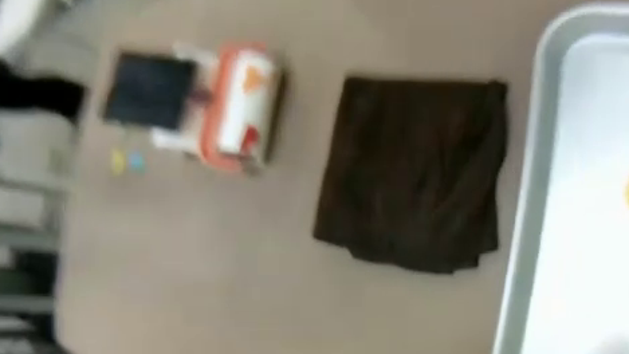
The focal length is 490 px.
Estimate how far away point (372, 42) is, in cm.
45.7
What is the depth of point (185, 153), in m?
0.572
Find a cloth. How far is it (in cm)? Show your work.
Pixel: (408, 191)
Edge pixels: (403, 267), (418, 80)
Size in pixels = √((418 − 403)² + (267 − 80)²) = 188 px
Actual size ≈ 16.5 cm
Distance from the camera = focal length × actual size / size in pixels = 490 × 16.5 / 188 = 43.0 cm
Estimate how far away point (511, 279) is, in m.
0.343
